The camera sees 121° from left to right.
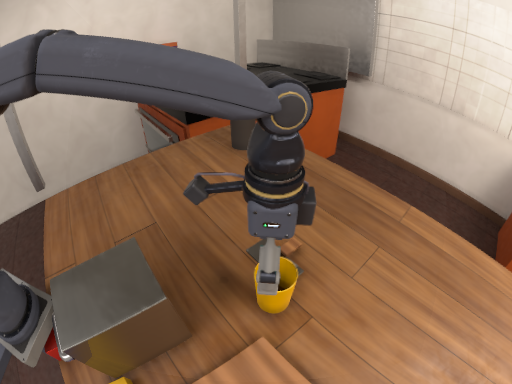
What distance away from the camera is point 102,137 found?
2.362 meters

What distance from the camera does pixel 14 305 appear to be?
0.236 metres

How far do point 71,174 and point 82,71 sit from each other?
9.777ft

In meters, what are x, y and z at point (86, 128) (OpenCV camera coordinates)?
(-1.892, -0.709, 2.180)

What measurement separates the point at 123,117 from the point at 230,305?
8.897 feet

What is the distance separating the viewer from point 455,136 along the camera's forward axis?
189.5cm

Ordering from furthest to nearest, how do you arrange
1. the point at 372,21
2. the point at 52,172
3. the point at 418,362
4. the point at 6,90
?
the point at 52,172, the point at 372,21, the point at 418,362, the point at 6,90

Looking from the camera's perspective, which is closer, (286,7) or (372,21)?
(372,21)

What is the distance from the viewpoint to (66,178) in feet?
7.360

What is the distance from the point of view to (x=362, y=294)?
44.4 cm

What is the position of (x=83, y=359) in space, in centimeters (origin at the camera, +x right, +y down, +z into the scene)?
(-24.9, 24.2, 22.6)

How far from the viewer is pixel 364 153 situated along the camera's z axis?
9.204ft

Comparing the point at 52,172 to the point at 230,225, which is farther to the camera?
the point at 52,172

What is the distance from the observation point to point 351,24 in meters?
2.136

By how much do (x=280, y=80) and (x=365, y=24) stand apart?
2.790 meters

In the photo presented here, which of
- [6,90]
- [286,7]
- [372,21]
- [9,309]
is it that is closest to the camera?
[6,90]

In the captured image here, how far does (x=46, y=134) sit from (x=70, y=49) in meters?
2.820

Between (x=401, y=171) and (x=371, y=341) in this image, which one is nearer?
(x=371, y=341)

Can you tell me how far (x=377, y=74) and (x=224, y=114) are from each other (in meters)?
2.897

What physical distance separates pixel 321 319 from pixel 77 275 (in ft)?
1.440

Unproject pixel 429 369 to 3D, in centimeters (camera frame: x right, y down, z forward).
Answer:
(32.8, 33.6, 28.5)

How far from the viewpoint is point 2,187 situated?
1.662m

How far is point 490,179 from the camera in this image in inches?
66.58
